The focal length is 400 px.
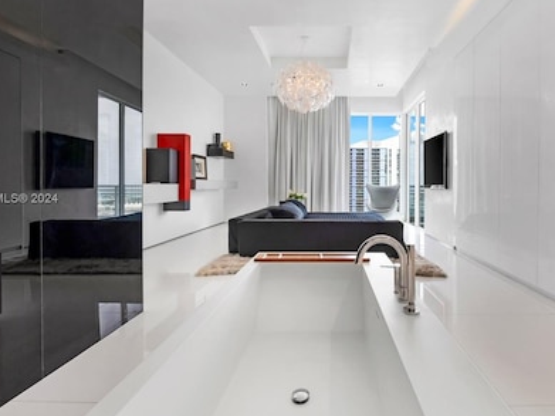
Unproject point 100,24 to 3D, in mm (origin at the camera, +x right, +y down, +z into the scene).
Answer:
(-1050, -1109, 2589)

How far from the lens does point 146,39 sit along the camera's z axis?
546 centimetres

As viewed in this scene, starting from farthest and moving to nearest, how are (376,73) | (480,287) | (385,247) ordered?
(376,73) → (385,247) → (480,287)

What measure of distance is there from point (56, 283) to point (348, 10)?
3.83 metres

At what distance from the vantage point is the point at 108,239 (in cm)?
268

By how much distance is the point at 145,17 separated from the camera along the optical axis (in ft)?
16.1

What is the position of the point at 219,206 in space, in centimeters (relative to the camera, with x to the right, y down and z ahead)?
(-119, -4, 893)

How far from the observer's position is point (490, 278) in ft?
11.5

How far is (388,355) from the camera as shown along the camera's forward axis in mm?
1297

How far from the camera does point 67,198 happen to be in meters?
2.31

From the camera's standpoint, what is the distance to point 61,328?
2231mm

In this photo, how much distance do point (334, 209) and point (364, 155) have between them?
1522 millimetres

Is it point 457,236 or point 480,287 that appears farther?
point 457,236

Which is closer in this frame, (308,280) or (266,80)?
(308,280)

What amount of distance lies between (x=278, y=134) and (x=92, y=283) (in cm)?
708

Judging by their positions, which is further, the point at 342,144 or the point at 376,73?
the point at 342,144

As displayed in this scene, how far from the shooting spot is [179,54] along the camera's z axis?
6.26 m

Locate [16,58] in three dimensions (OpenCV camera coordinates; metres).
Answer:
(-1.14, -0.67, 1.96)

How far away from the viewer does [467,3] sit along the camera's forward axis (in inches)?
164

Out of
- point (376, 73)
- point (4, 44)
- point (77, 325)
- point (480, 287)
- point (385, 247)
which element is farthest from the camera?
point (376, 73)

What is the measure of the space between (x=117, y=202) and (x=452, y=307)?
7.74ft

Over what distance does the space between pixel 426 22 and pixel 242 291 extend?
4.21m

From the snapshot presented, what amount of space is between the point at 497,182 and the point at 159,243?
454 cm
